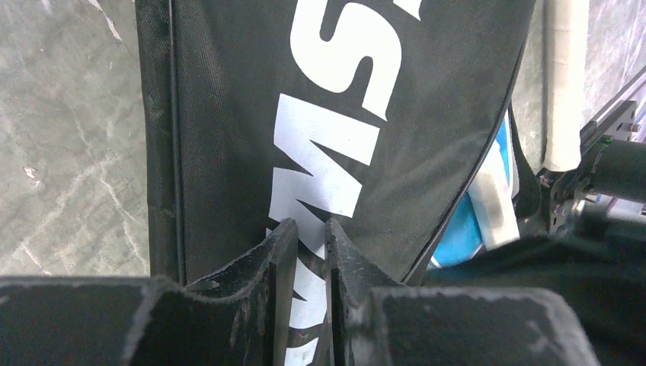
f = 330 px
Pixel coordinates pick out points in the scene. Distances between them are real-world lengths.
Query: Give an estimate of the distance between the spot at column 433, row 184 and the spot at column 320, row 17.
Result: 0.094 meters.
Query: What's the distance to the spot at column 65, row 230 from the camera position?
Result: 0.121 meters.
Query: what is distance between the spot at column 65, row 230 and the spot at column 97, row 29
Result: 0.073 meters.
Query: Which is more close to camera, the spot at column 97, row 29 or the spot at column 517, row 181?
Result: The spot at column 97, row 29.
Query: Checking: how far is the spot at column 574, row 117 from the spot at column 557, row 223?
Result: 0.133 meters.
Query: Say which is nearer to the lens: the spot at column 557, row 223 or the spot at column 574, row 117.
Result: The spot at column 574, row 117.
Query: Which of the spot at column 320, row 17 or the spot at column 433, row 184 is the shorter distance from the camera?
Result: The spot at column 320, row 17.
